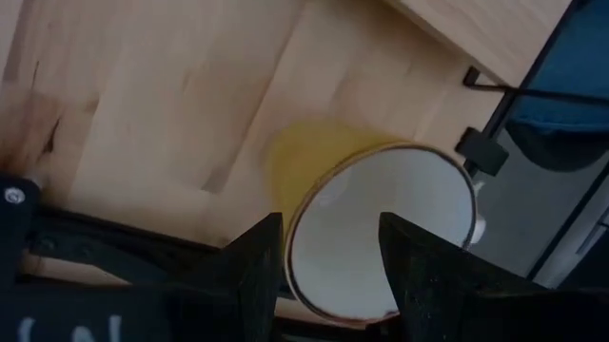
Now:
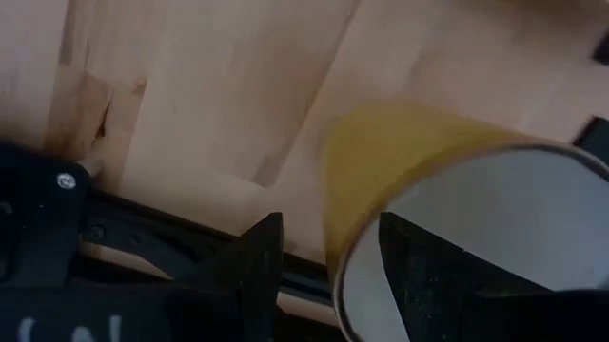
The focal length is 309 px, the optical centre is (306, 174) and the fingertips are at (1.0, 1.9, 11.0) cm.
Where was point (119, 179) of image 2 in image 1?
[67, 192]
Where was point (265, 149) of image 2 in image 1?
[213, 160]
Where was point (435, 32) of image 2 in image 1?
[353, 59]
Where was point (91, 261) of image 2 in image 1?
[31, 277]
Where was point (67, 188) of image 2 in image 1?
[15, 203]
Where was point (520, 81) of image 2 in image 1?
[416, 99]
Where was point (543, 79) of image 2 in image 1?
[432, 98]
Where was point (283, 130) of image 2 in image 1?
[229, 143]
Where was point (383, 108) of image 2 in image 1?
[315, 122]
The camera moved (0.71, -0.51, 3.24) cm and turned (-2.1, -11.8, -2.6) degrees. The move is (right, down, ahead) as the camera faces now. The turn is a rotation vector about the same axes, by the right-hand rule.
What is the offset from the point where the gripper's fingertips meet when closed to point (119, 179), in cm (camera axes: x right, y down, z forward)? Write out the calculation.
In image 1: (67, 192)
Lens distortion: small
Corrected for the turn = (67, 192) rotated by (2.1, 11.8, 2.6) degrees = (156, 171)
Parallax in x = 156 - 119 = 37 px
Pixels from centre = 156 - 306 = -150 px
Depth = (focal length · move right - pixels from centre · move ahead) / parallax = (309 · 0.71 - (-150) · 3.24) / 37 = (219.39 - (-486)) / 37 = 705.39 / 37 = 19.1 cm
Right of the camera = (x - centre x) · depth / focal length = (119 - 306) · 19.1 / 309 = -11.6 cm
Down from the camera = (y - centre y) · depth / focal length = (179 - 174) · 19.1 / 309 = 0.3 cm
Offset = (right, down, depth) - fingertips = (-11.6, 0.3, 19.1) - (1.0, 1.9, 11.0) = (-12.6, -1.6, 8.1) cm
Is that point where the fingertips would close? no
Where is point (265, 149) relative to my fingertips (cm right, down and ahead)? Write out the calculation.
In image 1: (213, 160)
Lens distortion: small
Corrected for the turn = (213, 160) rotated by (2.1, 11.8, 2.6) degrees = (280, 147)
Parallax in x = 280 - 265 = 15 px
Pixels from centre = 280 - 306 = -26 px
Depth = (focal length · move right - pixels from centre · move ahead) / parallax = (309 · 0.71 - (-26) · 3.24) / 15 = (219.39 - (-84.24)) / 15 = 303.63 / 15 = 20.2 cm
Right of the camera = (x - centre x) · depth / focal length = (265 - 306) · 20.2 / 309 = -2.7 cm
Down from the camera = (y - centre y) · depth / focal length = (149 - 174) · 20.2 / 309 = -1.6 cm
Offset = (right, down, depth) - fingertips = (-2.7, -1.6, 20.2) - (1.0, 1.9, 11.0) = (-3.7, -3.5, 9.2) cm
Is that point where the fingertips would close? no
